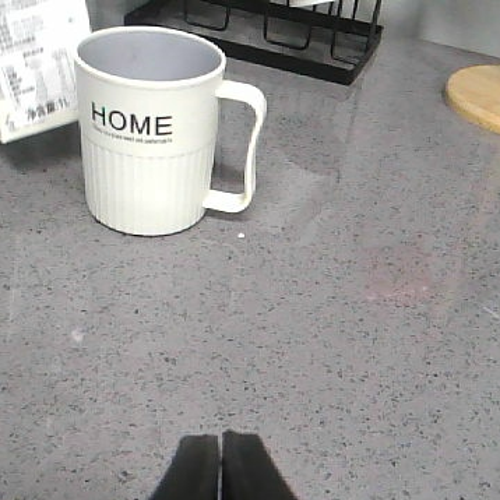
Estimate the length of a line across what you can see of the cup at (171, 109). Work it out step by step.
Actual size ≈ 12.2 cm
Opposite edges: (165, 29), (182, 229)
Apparent size = √((182 − 165)² + (229 − 29)²) = 201 px
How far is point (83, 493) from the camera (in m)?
0.276
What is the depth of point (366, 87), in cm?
61.8
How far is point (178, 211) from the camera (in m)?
0.405
